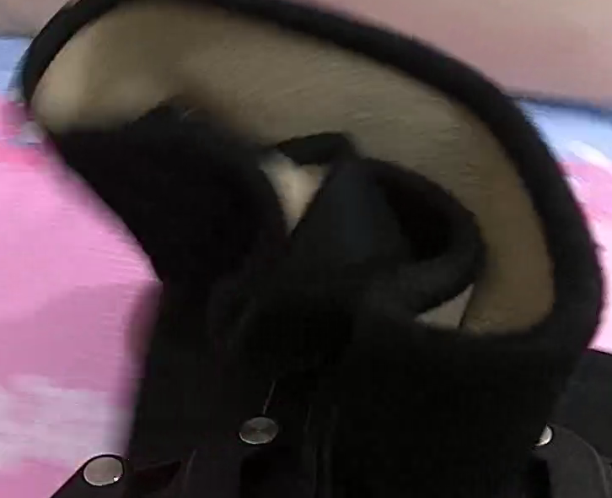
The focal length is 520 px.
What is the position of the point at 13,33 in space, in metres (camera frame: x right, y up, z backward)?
(-0.365, 0.242, -0.517)

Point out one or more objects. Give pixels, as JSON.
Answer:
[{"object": "black pants", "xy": [399, 367]}]

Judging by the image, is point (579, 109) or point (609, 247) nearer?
point (609, 247)

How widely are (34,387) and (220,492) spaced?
236mm

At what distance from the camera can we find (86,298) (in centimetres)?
30.4

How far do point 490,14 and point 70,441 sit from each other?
444 mm

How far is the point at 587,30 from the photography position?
0.402 metres

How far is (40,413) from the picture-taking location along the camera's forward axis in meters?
0.245

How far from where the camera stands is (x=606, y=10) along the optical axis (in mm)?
378

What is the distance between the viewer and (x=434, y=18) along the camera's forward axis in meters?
0.412

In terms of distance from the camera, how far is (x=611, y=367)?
0.291 m

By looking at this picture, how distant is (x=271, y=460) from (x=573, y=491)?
47mm

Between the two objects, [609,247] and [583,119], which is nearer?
[609,247]

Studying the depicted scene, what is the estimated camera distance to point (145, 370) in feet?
0.886

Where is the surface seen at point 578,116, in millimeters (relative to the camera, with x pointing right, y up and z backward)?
(319, 155, -537)

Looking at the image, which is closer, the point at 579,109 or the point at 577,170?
the point at 577,170

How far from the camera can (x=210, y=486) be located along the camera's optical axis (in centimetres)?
7.1

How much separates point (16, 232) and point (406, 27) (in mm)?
365
